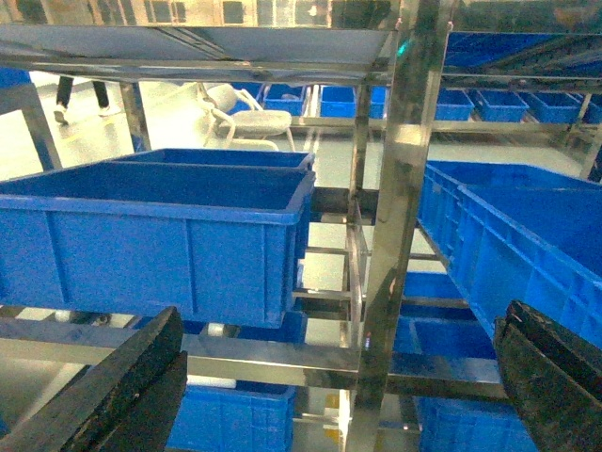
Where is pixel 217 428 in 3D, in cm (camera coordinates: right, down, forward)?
(-18.7, 39.6, 76.9)

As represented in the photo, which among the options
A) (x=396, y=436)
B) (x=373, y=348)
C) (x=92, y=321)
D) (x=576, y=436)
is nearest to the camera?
(x=576, y=436)

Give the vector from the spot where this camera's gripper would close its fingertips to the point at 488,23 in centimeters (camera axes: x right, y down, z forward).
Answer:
(12.6, -18.2, 18.5)

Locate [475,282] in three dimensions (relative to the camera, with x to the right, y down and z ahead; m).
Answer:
(0.254, 0.075, 0.582)

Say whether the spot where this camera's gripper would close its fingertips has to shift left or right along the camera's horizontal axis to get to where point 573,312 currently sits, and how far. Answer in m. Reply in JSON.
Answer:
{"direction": "right", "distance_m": 0.243}

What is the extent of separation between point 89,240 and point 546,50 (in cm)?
62.2

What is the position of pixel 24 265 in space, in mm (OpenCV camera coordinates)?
(-396, 43, 526)

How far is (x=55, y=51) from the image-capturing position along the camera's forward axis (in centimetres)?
51.4

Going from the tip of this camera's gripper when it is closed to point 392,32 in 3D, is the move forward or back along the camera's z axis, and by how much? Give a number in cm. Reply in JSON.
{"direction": "forward", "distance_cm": 19.8}

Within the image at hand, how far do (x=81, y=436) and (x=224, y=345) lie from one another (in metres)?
0.463

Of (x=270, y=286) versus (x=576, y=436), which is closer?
(x=576, y=436)

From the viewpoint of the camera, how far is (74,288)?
0.534m

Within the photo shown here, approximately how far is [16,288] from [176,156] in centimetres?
64.4

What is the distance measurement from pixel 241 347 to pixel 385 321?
197mm

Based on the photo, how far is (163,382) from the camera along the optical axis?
88 mm

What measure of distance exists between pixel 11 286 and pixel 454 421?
765 mm

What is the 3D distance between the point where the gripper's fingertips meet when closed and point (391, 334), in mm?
355

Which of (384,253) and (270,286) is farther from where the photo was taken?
(270,286)

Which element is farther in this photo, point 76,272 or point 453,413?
point 453,413

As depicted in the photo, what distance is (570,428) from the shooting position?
0.079 m

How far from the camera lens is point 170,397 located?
9.3 centimetres

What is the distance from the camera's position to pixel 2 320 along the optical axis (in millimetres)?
537

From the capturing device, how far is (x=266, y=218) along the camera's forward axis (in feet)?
1.503

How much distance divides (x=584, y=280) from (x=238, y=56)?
0.468m

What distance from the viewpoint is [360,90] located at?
1015 mm

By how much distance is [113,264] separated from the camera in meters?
0.513

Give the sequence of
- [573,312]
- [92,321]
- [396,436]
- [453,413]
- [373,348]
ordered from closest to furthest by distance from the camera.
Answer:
[573,312]
[373,348]
[92,321]
[453,413]
[396,436]
